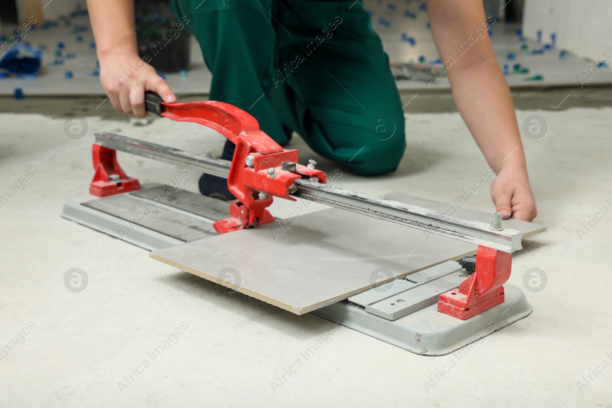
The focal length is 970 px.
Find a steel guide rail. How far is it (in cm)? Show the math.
Location: (336, 197)
Edge pixels: (98, 135), (520, 243)
Size in the image = sqrt((520 - 98)**2 + (243 - 135)**2) = 436 px
Real size ~ 61.7 cm
Distance = focal length * real size / size in the image = 970 * 61.7 / 436 = 137.3 cm
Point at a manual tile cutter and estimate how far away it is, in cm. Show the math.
Location: (310, 184)
Edge pixels: (96, 135), (509, 267)
Size in the image = sqrt((509 - 96)**2 + (267 - 135)**2) = 434 px
Real size ~ 66.4 cm
Distance = focal length * real size / size in the image = 970 * 66.4 / 434 = 148.4 cm
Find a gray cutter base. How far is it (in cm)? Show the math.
Location: (344, 314)
Edge pixels: (69, 200), (528, 314)
Size in the image = sqrt((528 - 69)**2 + (314 - 200)**2) = 473 px
Real size ~ 66.0 cm
Distance = focal length * real size / size in the image = 970 * 66.0 / 473 = 135.3 cm
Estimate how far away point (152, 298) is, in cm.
142.2
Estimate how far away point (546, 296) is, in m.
1.422
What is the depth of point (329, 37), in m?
2.056
